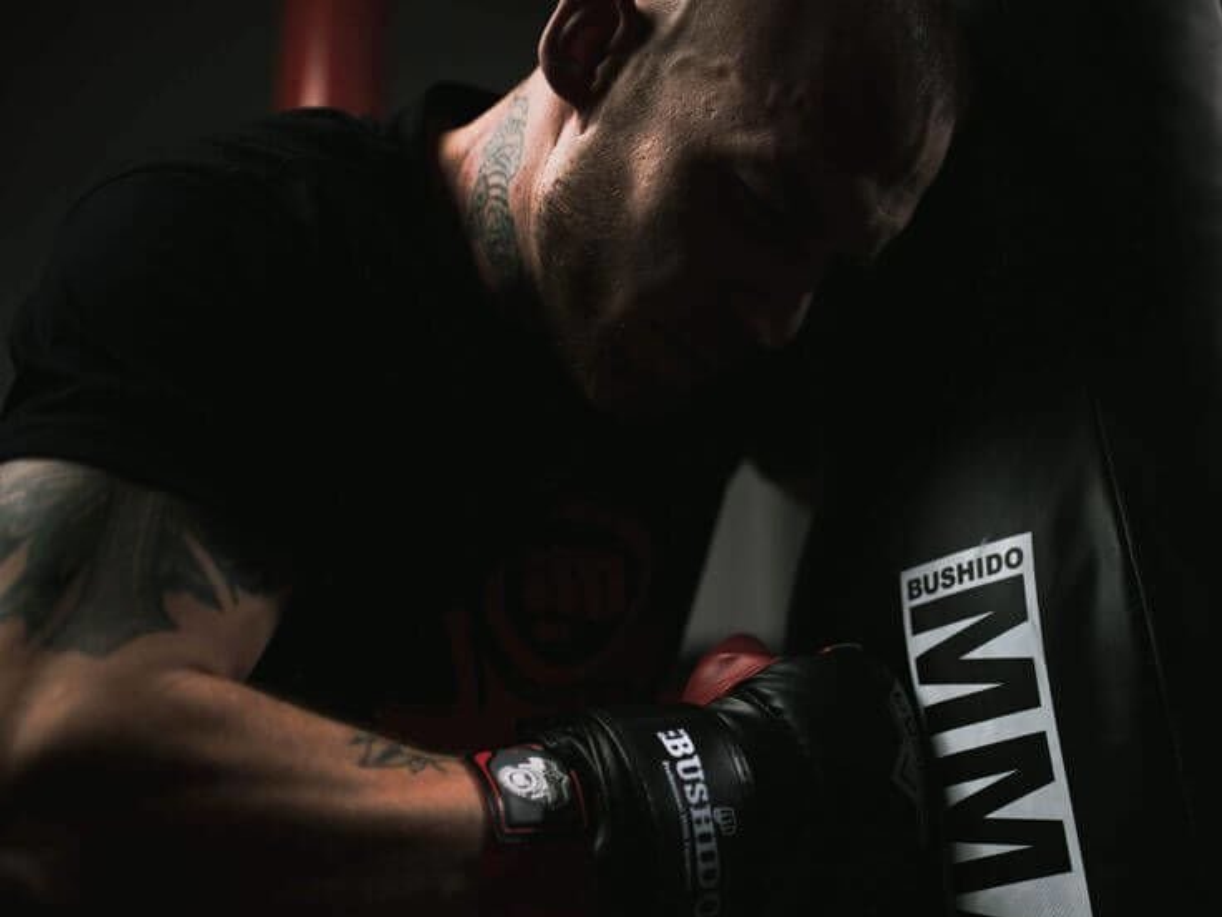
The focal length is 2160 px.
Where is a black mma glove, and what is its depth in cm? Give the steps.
Location: (728, 803)
Edge pixels: (502, 839), (923, 763)
Apparent size = √((923 − 502)² + (839 − 763)²) = 428 px
True size ≈ 24.8 cm
Depth = focal length × true size ÷ apparent size = 2160 × 24.8 ÷ 428 = 125.2 cm
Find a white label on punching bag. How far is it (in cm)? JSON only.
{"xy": [1002, 798], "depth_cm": 128.5}
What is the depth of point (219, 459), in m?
1.212
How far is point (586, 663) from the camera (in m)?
1.572
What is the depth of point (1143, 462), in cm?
129.4
